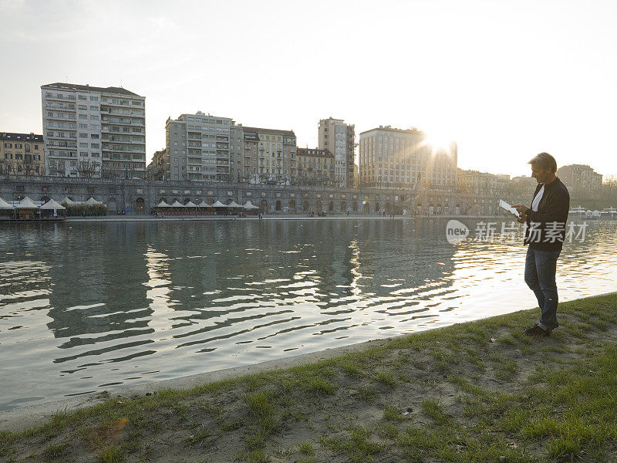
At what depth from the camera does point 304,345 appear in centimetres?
820

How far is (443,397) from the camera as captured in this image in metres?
4.77

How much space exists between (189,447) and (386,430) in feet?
6.20

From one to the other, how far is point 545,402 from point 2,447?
5.53 m

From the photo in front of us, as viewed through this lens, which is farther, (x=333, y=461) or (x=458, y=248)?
(x=458, y=248)

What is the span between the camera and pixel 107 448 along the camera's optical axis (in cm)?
367

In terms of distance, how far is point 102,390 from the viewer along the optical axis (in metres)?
6.12

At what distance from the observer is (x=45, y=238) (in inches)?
1227

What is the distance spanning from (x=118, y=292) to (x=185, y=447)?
34.6 ft

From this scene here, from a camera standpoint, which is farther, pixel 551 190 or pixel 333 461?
pixel 551 190

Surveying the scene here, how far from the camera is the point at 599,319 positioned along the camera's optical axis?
7.82m

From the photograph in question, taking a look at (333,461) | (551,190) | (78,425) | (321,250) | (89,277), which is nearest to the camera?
(333,461)

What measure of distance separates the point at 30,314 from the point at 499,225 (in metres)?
72.0

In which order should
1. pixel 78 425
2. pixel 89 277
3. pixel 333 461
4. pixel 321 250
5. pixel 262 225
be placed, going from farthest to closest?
pixel 262 225
pixel 321 250
pixel 89 277
pixel 78 425
pixel 333 461

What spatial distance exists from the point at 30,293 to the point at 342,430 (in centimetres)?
1255

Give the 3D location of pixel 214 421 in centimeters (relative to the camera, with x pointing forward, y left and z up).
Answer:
(423, 98, -197)

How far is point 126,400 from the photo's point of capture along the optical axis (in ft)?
15.9

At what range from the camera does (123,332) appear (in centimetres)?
913

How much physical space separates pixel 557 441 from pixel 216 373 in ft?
13.7

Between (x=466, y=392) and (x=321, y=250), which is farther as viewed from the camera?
(x=321, y=250)

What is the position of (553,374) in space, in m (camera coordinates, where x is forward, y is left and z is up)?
(5.20, -3.13, -1.83)

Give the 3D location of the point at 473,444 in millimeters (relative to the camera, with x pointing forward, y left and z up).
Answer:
(3717, -1509, -1945)

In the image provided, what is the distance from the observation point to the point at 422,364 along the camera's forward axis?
5703mm
